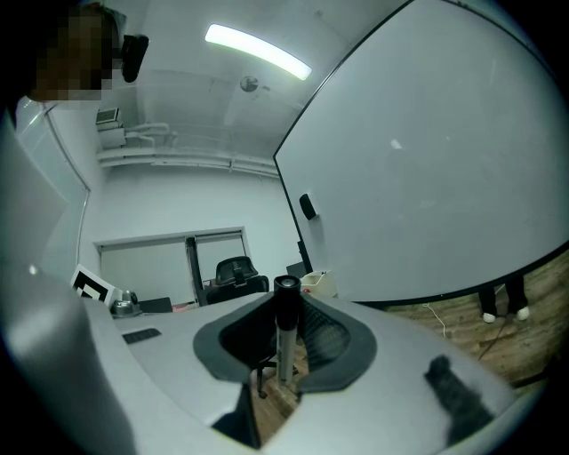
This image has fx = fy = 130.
Prompt: distance from camera to the upright office chair?
Response: around 0.92 meters

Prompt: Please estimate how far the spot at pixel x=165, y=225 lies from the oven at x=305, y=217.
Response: not in frame

